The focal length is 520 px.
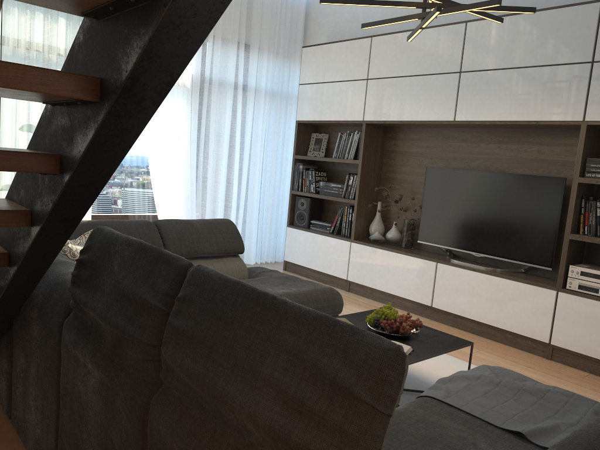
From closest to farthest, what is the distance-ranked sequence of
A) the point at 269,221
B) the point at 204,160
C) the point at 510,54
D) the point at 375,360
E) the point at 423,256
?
the point at 375,360, the point at 510,54, the point at 423,256, the point at 204,160, the point at 269,221

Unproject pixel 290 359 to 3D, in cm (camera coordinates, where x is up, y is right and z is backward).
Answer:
(-24, -2, -92)

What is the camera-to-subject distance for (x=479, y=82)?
13.4 ft

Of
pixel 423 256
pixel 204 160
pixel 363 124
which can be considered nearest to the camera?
pixel 423 256

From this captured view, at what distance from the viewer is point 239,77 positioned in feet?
18.3

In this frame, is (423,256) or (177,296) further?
(423,256)

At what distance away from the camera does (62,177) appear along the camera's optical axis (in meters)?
1.30

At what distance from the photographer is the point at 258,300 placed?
3.38ft

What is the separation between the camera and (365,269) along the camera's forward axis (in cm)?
500

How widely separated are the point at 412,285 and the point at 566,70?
207cm

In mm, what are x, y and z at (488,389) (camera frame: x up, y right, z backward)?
(-639, 730, -2013)

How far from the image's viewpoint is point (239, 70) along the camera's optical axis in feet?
18.3

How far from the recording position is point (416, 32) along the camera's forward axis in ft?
9.09

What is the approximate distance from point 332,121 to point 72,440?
4.22 metres

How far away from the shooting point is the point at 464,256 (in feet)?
15.0

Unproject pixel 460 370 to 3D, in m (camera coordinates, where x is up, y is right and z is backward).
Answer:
(-0.94, 1.03, -3.35)

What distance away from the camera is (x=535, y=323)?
149 inches

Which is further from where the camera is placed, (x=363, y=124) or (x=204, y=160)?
(x=204, y=160)

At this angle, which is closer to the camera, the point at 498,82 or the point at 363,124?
the point at 498,82

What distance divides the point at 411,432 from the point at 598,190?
2.89 m

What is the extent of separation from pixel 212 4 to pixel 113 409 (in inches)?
41.5

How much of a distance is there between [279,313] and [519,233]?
11.7ft

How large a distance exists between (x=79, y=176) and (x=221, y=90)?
4.38m
